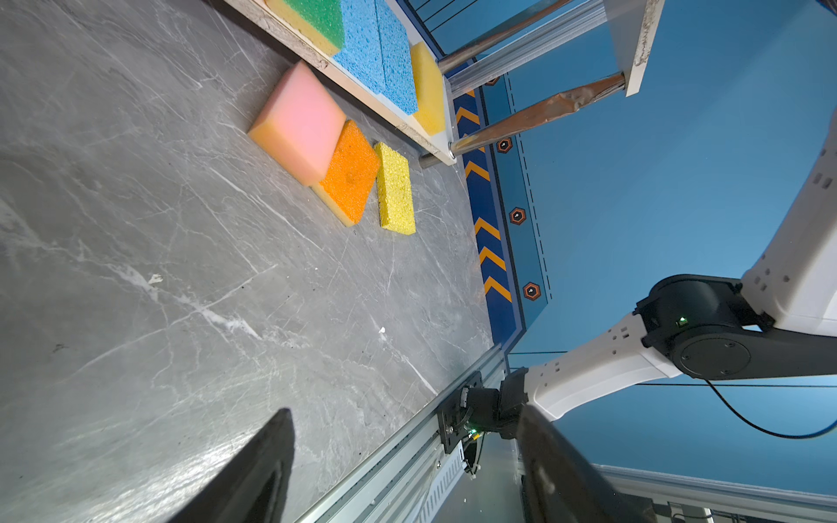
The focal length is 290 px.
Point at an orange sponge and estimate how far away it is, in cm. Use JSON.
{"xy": [344, 189], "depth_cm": 34.0}
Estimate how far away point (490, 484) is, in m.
0.596
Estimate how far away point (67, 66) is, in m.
0.176
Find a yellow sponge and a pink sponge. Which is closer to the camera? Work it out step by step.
Yellow sponge: at (393, 175), depth ≈ 45.0 cm
Pink sponge: at (297, 126), depth ≈ 28.4 cm
Depths: 28.4 < 45.0
Closer: pink sponge
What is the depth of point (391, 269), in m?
0.430
